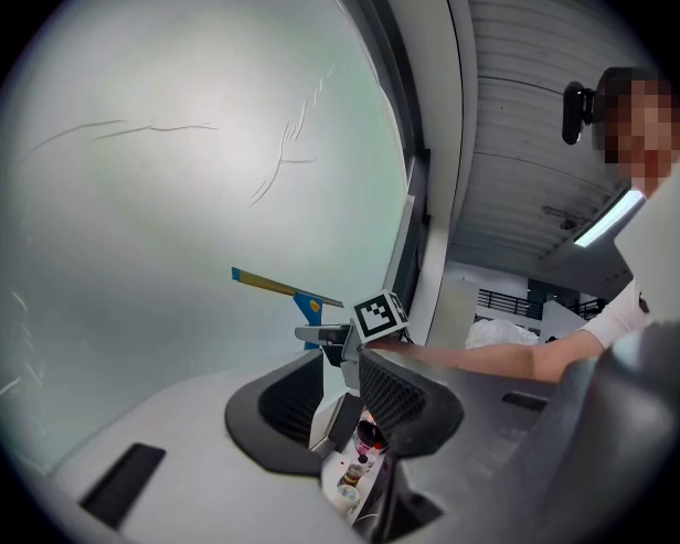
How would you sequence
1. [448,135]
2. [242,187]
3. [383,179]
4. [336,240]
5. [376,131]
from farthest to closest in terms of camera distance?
[448,135]
[383,179]
[376,131]
[336,240]
[242,187]

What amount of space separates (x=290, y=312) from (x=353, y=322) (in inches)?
5.37

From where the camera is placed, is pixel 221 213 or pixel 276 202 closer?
pixel 221 213

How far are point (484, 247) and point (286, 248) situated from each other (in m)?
3.450

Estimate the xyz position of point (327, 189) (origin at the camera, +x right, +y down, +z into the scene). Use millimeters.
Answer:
(-28, -180, 341)

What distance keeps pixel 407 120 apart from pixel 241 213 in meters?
1.344

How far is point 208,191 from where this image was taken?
0.509 feet

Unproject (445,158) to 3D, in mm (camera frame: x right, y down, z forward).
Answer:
(891, -960, 1110)

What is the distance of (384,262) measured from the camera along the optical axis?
2.738 feet

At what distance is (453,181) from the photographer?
1298 millimetres

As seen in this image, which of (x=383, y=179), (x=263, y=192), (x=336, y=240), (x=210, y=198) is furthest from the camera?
(x=383, y=179)

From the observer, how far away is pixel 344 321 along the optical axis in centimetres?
56.4

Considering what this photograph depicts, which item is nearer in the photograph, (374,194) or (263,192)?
(263,192)

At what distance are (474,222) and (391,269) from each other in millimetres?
2139

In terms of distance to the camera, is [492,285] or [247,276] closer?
[247,276]

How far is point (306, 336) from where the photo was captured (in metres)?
0.299

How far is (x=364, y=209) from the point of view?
515 mm

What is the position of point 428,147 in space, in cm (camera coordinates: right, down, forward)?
(72.3, -101.5, 107.6)

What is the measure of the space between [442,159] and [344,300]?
148.5 centimetres

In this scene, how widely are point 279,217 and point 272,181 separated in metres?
0.059

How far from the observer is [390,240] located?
2.781ft

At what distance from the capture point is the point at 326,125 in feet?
0.933

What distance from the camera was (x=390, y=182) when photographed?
0.681 m
